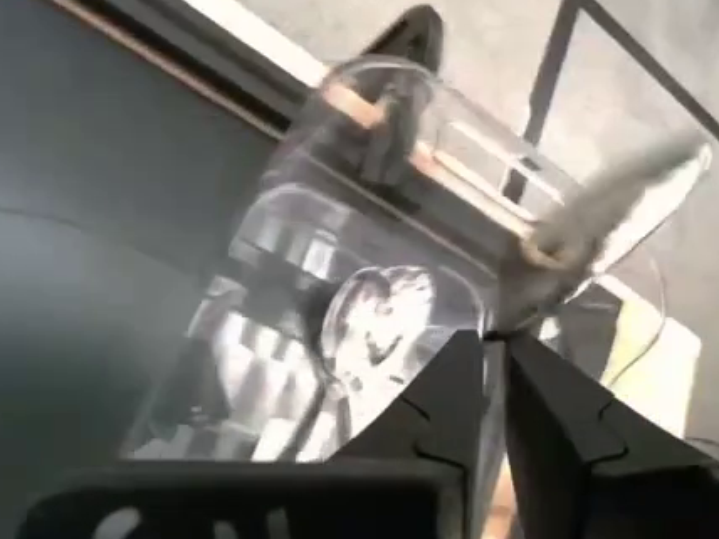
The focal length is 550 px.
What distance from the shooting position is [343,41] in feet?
4.012

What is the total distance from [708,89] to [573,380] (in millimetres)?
2320

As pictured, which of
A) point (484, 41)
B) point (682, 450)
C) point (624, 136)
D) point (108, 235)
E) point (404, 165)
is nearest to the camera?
point (682, 450)

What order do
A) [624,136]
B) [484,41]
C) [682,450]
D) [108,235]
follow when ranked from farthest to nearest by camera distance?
[624,136], [484,41], [108,235], [682,450]

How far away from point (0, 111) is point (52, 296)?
75 mm

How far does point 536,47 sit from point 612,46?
0.357 metres

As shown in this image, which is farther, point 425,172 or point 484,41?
point 484,41

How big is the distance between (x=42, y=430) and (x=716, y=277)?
2008 mm

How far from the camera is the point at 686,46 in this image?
6.109 ft

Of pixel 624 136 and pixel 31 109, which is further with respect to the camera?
pixel 624 136

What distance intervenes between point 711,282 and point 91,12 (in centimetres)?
195.8

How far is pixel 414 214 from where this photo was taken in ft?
0.805

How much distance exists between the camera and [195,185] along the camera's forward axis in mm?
258

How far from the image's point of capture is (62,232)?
0.234 m

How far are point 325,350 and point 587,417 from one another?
0.198 meters

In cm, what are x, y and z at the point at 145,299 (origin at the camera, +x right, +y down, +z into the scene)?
(-8.8, 1.2, 24.3)

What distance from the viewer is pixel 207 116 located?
0.264m

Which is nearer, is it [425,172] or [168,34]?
[425,172]

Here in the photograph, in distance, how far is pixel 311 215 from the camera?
0.259m

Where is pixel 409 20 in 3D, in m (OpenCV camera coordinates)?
(0.027, -0.132, 0.286)

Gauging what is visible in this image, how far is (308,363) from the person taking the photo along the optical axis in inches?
10.08

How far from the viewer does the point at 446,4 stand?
138.5 cm

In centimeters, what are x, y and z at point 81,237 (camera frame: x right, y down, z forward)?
(-11.1, -1.3, 23.7)
